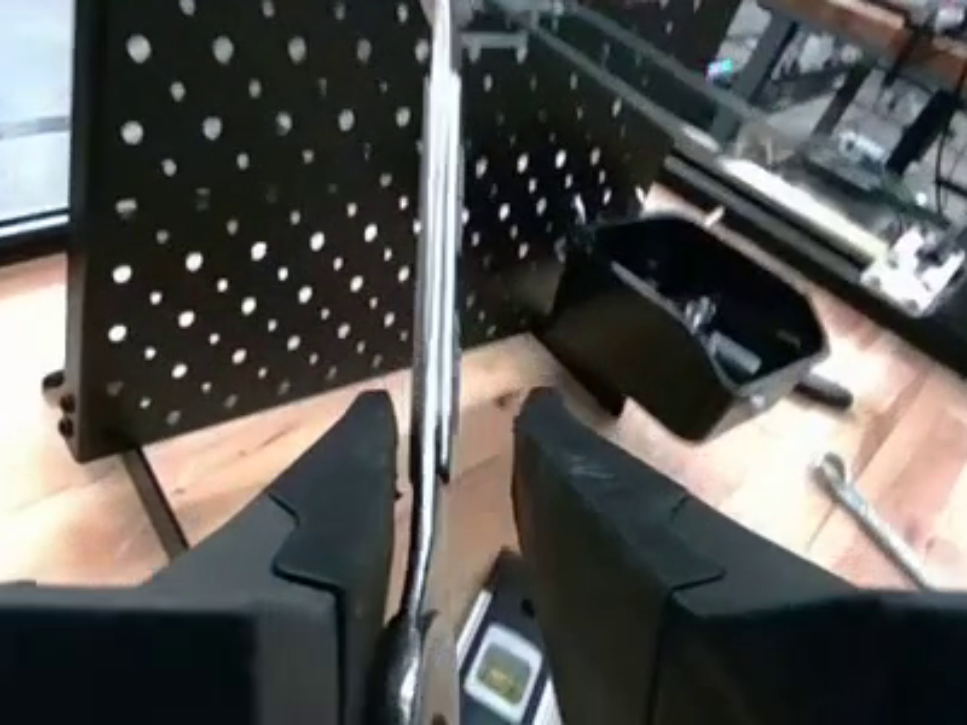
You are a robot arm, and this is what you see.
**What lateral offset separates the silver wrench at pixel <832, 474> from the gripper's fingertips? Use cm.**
The off-center distance of the silver wrench at pixel <832, 474> from the gripper centerline is 24.9 centimetres to the right.

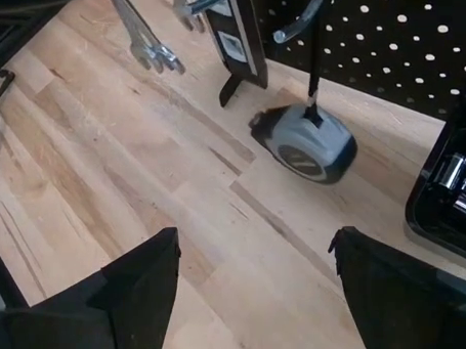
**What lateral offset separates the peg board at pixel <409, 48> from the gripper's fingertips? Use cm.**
The off-center distance of the peg board at pixel <409, 48> from the gripper centerline is 12.1 centimetres to the right.

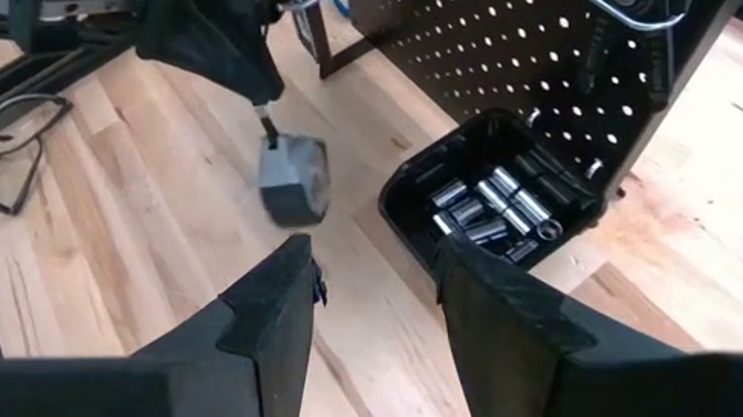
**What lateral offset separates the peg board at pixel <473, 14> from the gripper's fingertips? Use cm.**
The off-center distance of the peg board at pixel <473, 14> from the gripper centerline is 8.5 centimetres to the right.

